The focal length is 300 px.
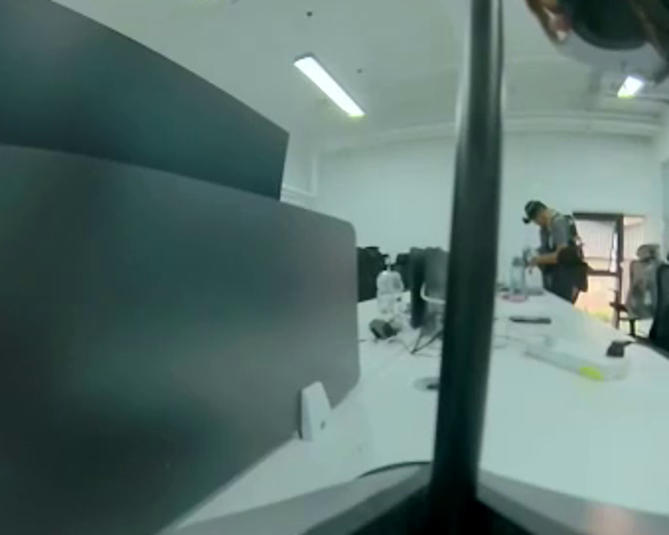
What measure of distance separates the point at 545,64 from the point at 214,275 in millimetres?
4390

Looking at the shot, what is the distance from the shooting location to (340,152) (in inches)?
207.07

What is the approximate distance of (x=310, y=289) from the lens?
0.36 m

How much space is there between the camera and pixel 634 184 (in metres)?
2.81

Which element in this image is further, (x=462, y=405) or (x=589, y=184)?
(x=589, y=184)

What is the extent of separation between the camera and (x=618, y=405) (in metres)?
0.25

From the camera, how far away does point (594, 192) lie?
3.14 meters

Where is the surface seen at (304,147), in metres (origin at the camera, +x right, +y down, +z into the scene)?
(-0.549, -2.026, 5.188)

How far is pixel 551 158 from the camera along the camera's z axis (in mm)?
3489

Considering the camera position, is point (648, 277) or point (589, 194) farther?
point (589, 194)

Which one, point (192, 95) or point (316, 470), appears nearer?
point (316, 470)

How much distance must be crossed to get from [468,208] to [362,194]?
5.06 m

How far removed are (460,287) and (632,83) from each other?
3.90 meters

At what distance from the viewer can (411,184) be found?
452.4 centimetres

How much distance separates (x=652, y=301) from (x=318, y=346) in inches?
141.80

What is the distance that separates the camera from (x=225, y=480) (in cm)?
23.9

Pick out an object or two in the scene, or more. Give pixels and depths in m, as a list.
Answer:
- thin black pole [476,186]: 0.067 m

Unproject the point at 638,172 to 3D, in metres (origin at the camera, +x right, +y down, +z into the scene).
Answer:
(4.017, -1.617, 2.775)
